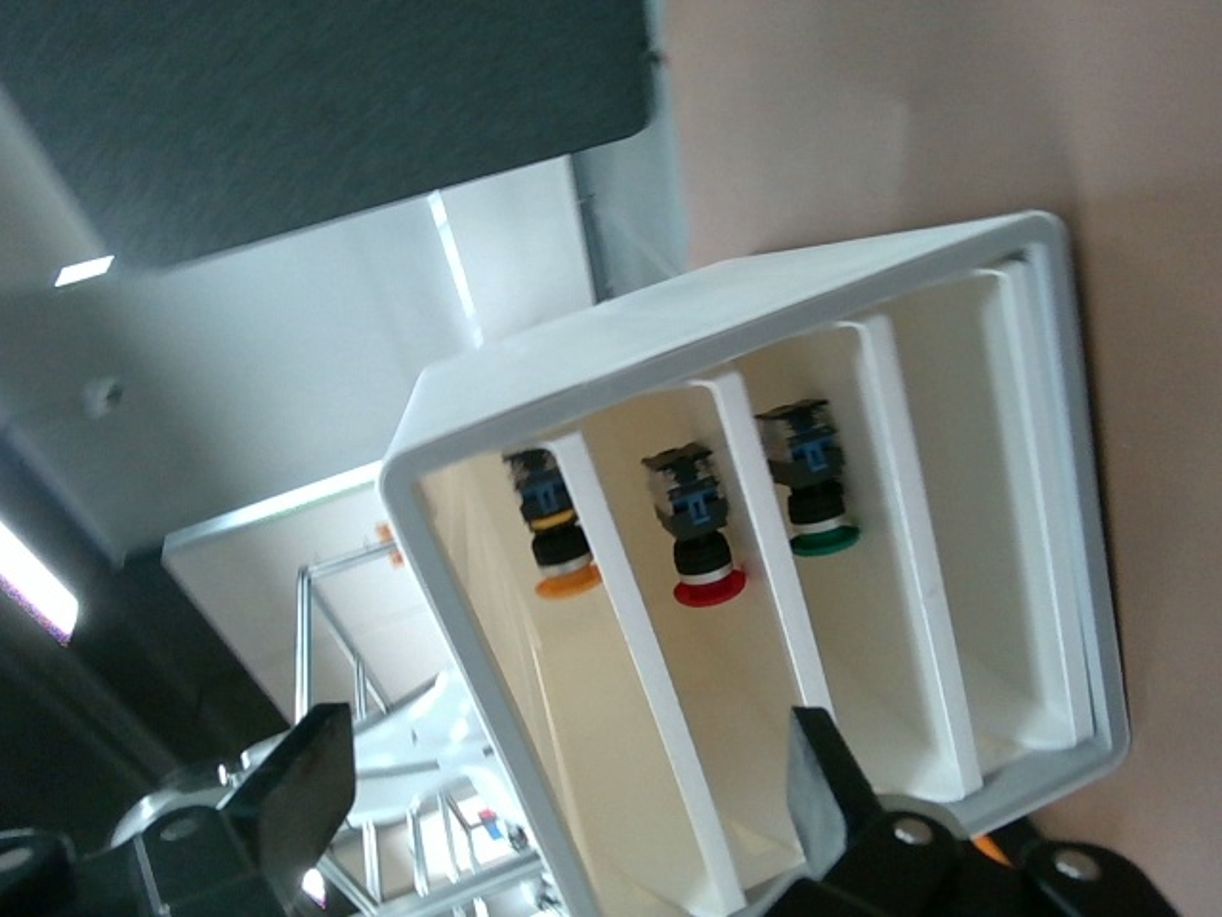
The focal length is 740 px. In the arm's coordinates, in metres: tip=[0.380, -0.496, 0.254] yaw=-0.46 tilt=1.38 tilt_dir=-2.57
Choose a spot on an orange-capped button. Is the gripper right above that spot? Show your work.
Orange-capped button: at (550, 551)
Going straight down, the gripper lands: right of the picture
Offset right in the picture ≈ -0.111 m
Offset up in the picture ≈ -0.166 m
Picture right, in the arm's axes = (cos(yaw), sin(yaw)) = (cos(-0.46), sin(-0.46)) = (0.896, -0.444)
Picture up, in the arm's axes = (-sin(yaw), cos(yaw)) = (0.444, 0.896)
Move = offset right * picture right + offset up * picture up = -0.111 * (0.896, -0.444) + (-0.166) * (0.444, 0.896) = (-0.173, -0.099) m
Goal = tip + move = (0.380, -0.496) + (-0.173, -0.099) = (0.207, -0.595) m
Distance to move = sqrt((-0.173)^2 + (-0.099)^2) = 0.199 m
Lined up (within 0.02 m)? 0.199 >= 0.02, so no
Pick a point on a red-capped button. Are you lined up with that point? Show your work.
Red-capped button: at (701, 562)
Going straight down, the gripper lands: right of the picture
Offset right in the picture ≈ -0.083 m
Offset up in the picture ≈ -0.179 m
Picture right, in the arm's axes = (cos(yaw), sin(yaw)) = (cos(-0.46), sin(-0.46)) = (0.896, -0.444)
Picture up, in the arm's axes = (-sin(yaw), cos(yaw)) = (0.444, 0.896)
Move = offset right * picture right + offset up * picture up = -0.083 * (0.896, -0.444) + (-0.179) * (0.444, 0.896) = (-0.154, -0.124) m
Goal = tip + move = (0.380, -0.496) + (-0.154, -0.124) = (0.226, -0.620) m
Distance to move = sqrt((-0.154)^2 + (-0.124)^2) = 0.198 m
Lined up (within 0.02 m)? 0.198 >= 0.02, so no
